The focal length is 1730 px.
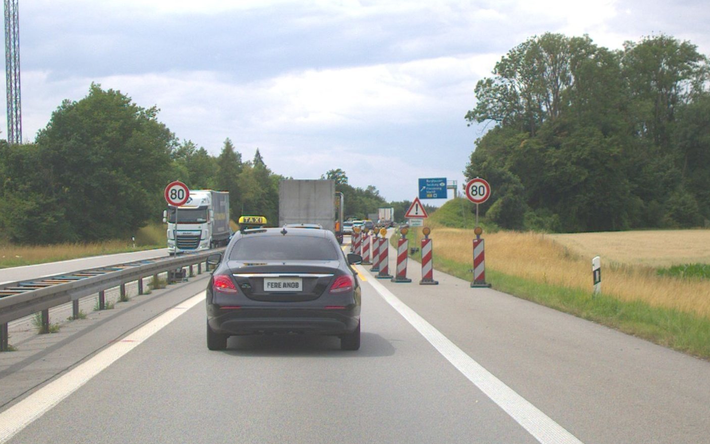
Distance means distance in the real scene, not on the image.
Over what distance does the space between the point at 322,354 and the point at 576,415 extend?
6.27 m

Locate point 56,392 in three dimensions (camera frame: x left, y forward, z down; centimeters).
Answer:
(261, 1504, 148)

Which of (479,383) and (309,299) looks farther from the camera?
(309,299)

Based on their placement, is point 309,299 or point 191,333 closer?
point 309,299

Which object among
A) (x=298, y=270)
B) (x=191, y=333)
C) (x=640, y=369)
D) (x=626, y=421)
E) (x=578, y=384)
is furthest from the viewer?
(x=191, y=333)

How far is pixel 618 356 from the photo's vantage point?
1962cm

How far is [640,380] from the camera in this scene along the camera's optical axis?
16.6 m

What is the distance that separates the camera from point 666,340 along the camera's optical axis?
22211mm

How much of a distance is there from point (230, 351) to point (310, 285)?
1490mm

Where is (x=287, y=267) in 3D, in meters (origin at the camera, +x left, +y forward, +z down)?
(0.74, 18.94, 0.49)

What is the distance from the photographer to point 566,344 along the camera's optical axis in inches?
837

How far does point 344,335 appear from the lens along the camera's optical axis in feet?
62.7

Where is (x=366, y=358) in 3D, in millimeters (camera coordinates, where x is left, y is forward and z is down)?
(-131, 19103, 1500)

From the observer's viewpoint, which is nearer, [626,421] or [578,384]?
[626,421]

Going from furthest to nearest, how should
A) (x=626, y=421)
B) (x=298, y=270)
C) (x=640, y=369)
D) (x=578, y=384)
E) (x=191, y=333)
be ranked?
(x=191, y=333)
(x=298, y=270)
(x=640, y=369)
(x=578, y=384)
(x=626, y=421)

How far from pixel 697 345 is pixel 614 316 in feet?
19.2

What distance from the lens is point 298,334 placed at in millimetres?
19918

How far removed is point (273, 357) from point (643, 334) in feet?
20.7

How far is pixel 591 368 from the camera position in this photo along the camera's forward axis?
1813 cm

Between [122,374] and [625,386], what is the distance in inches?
191

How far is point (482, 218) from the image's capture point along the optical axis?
51646 mm

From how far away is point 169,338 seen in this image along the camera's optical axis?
21.9 meters

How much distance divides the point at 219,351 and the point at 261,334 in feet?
3.13
